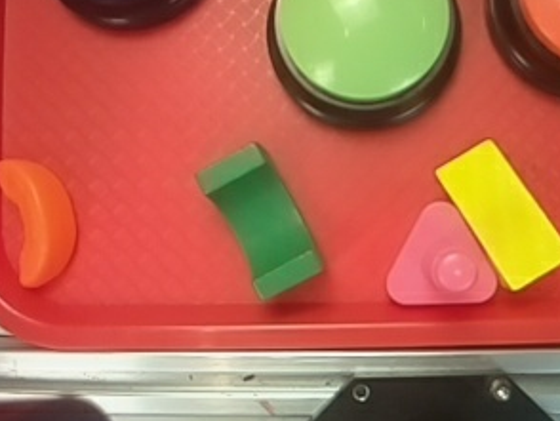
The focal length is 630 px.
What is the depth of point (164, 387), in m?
0.277
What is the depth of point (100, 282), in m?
0.277
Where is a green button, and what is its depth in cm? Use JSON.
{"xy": [362, 20], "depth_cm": 25.4}
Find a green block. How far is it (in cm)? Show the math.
Location: (261, 221)
Edges: (228, 158), (296, 286)
Span in the image = sqrt((296 - 228)^2 + (286 - 158)^2) = 145 px
Actual span ≈ 5.9 cm
Distance from the camera = focal length * actual span / span in the image = 630 * 5.9 / 145 = 25.6 cm
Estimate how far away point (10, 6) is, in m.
0.285
